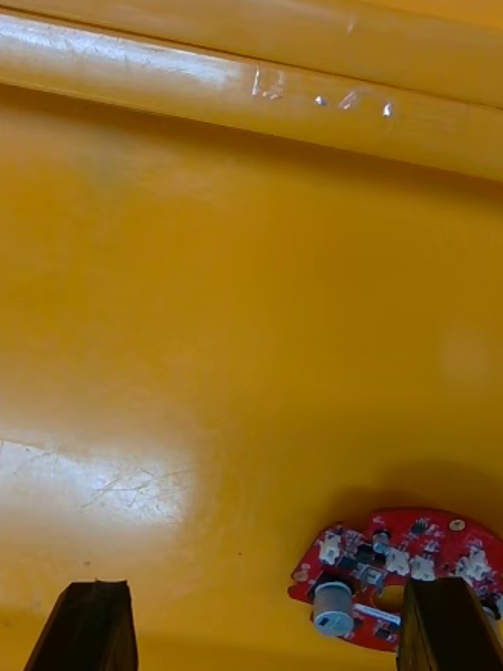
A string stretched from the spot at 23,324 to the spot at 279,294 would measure 9.4 cm.
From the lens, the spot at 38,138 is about 19.7 cm away.
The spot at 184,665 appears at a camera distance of 28.6 cm.
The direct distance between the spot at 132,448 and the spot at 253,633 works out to 10.9 cm.
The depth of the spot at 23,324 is 22.3 cm.
